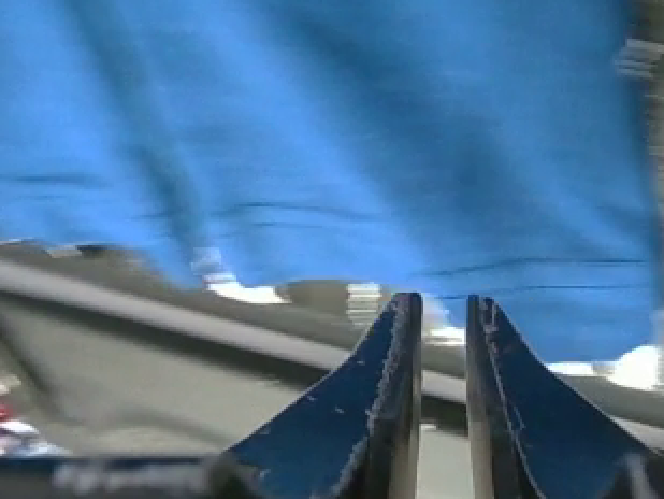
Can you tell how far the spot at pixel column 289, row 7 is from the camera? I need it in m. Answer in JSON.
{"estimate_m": 0.170}

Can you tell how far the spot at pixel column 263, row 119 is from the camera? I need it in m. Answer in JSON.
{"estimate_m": 0.197}

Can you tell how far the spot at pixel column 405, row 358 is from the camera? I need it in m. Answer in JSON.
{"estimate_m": 0.115}

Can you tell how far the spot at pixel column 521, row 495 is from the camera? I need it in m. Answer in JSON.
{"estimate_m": 0.068}

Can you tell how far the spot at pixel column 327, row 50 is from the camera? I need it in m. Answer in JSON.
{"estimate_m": 0.171}

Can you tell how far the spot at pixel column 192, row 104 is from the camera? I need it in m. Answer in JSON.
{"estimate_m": 0.205}

